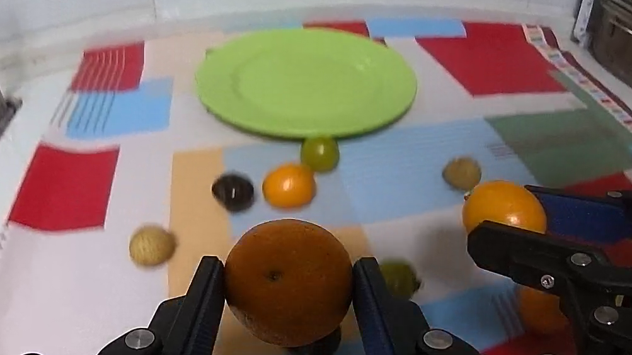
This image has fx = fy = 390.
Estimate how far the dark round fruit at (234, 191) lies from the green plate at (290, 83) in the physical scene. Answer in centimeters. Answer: 17.1
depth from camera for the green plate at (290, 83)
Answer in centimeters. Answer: 38.1
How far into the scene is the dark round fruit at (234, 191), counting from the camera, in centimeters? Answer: 24.8
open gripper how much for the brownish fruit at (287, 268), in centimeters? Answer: 3.8
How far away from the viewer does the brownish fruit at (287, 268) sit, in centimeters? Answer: 10.7
